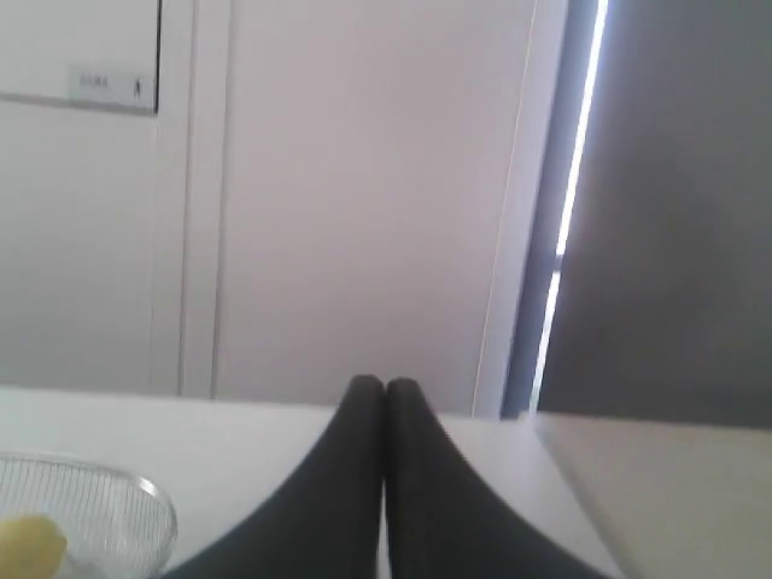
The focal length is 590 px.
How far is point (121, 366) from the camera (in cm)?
107.1
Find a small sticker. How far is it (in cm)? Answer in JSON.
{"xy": [94, 85], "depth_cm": 96.7}
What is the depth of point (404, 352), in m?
1.09
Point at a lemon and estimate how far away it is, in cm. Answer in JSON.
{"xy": [33, 545], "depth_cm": 44.4}
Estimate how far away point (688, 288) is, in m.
1.01
